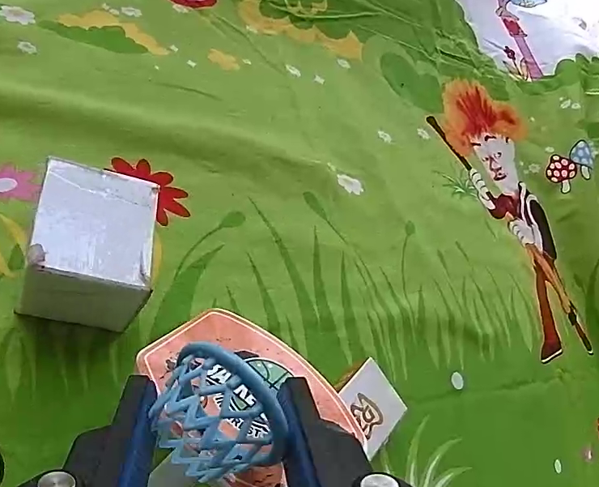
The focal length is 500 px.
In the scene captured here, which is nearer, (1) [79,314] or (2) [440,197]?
(1) [79,314]

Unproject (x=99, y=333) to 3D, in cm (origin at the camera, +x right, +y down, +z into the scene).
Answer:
(-6.9, 3.2, 16.3)

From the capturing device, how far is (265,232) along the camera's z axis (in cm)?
23.3

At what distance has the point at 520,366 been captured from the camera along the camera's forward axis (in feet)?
1.008

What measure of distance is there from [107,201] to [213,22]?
198mm

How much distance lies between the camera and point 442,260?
30.6 cm

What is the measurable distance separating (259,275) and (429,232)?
0.455 feet

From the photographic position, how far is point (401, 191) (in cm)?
31.5

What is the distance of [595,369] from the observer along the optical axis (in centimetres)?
38.1

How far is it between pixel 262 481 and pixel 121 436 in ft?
0.185

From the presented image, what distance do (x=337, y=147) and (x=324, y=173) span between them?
1.20 inches

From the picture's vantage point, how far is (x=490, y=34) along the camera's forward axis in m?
0.485

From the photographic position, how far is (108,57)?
234 millimetres

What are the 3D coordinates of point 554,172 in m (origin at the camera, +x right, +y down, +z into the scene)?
(0.257, -0.071, 0.450)

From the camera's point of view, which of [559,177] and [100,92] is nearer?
[100,92]

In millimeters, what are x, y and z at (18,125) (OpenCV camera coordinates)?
(-117, -52, 184)

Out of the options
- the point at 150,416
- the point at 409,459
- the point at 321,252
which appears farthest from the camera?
the point at 321,252

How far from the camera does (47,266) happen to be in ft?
0.425

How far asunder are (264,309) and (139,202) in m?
0.076

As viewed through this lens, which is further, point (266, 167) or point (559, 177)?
point (559, 177)

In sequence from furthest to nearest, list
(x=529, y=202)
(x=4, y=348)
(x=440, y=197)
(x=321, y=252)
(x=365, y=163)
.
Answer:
(x=529, y=202), (x=440, y=197), (x=365, y=163), (x=321, y=252), (x=4, y=348)

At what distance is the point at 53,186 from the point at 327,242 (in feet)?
0.468

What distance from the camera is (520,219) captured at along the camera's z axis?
41.1 centimetres
